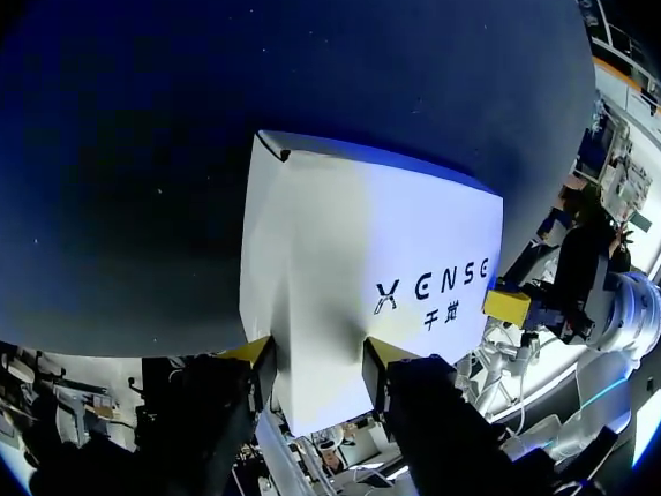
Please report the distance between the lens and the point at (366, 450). 149.2 inches
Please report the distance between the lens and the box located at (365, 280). 4.0 inches
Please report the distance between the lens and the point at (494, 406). 50.6 inches
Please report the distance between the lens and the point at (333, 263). 3.7 inches
